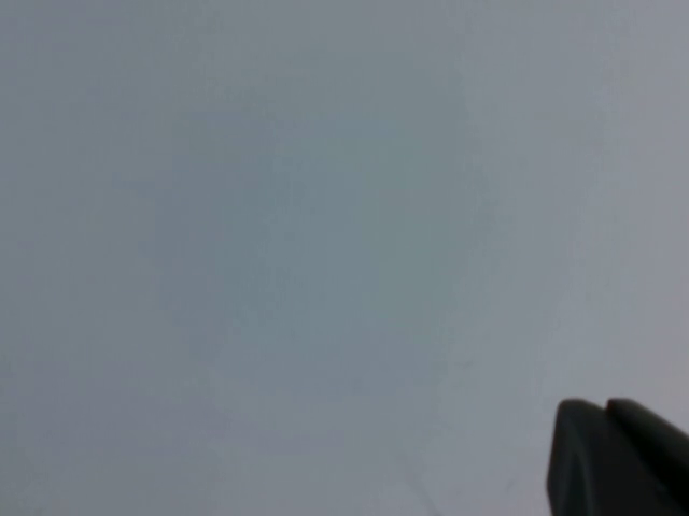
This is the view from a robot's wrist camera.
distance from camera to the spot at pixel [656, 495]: 3.3 in
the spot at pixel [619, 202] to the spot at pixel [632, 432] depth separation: 8.1 in
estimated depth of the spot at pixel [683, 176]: 12.1 in
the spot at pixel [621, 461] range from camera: 3.6 in
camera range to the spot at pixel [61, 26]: 11.5 in
